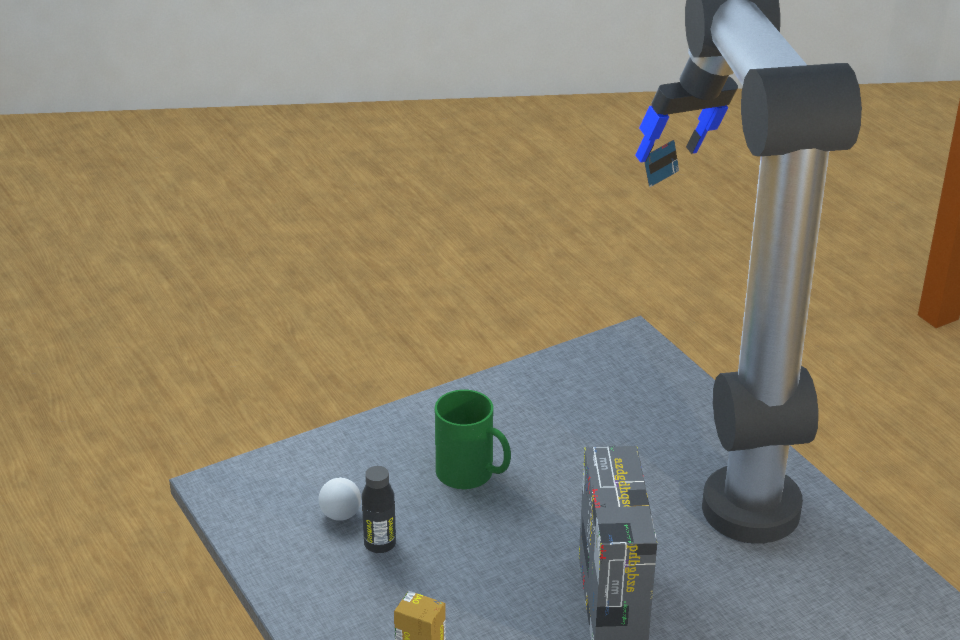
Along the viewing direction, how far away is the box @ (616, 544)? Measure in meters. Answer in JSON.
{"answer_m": 1.86}
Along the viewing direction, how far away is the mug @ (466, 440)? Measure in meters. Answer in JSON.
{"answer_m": 2.17}
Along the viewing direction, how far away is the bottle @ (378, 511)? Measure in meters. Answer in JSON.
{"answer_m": 2.07}
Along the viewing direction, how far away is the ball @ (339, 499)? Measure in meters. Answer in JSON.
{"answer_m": 2.13}
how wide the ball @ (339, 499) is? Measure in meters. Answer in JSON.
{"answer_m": 0.05}
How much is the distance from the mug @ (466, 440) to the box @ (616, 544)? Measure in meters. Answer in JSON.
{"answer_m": 0.37}
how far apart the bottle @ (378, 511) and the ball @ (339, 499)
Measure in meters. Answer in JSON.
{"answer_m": 0.08}
